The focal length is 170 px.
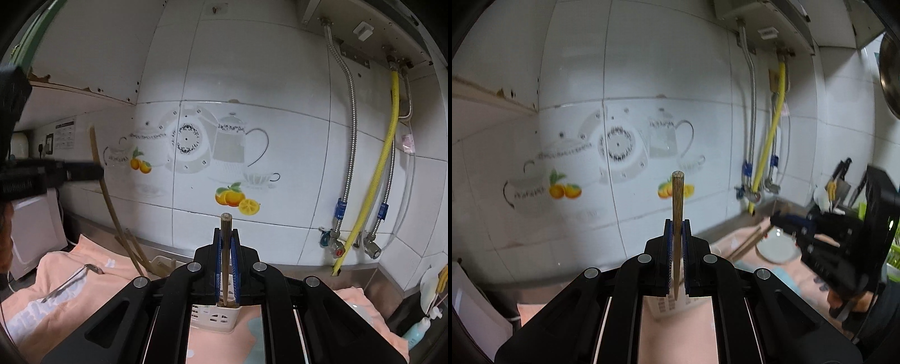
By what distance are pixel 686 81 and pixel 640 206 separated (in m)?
0.296

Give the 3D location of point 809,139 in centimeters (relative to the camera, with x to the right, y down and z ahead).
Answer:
(50.1, -15.7, 49.6)

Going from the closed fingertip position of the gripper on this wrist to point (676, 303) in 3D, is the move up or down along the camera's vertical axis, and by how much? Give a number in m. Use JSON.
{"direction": "down", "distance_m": 0.228}

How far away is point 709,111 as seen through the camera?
392 millimetres

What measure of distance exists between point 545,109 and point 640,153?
207 mm

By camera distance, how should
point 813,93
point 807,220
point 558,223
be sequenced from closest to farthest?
point 807,220 < point 558,223 < point 813,93

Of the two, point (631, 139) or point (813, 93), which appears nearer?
point (631, 139)

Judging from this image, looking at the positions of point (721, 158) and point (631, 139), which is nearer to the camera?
point (631, 139)

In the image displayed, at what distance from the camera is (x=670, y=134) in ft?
1.171

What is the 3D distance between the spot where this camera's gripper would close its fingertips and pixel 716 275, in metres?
0.066

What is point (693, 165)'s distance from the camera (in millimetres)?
410

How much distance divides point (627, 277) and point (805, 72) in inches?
30.39

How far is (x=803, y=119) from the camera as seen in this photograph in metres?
0.495

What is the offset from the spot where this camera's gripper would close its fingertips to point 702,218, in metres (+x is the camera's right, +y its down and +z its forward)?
(0.071, 0.073, 0.351)

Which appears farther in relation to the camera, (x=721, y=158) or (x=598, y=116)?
(x=721, y=158)

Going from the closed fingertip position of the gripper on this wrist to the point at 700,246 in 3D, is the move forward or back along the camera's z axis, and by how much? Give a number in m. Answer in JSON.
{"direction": "back", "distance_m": 0.037}

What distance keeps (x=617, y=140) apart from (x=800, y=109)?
2.106 feet

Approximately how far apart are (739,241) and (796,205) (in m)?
0.302

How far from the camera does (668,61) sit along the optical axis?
11.88 inches

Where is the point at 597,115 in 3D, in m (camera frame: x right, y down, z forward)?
(-0.143, -0.117, 0.268)

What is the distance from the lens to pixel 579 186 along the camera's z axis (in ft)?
0.935

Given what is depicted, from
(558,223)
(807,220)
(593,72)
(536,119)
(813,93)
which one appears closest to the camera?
(807,220)

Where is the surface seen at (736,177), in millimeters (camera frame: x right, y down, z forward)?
(181, -11, 512)

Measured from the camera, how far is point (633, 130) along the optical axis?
313mm

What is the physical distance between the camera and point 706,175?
1.456 ft

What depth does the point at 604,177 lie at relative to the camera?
0.309 m

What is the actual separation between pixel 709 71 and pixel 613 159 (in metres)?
0.308
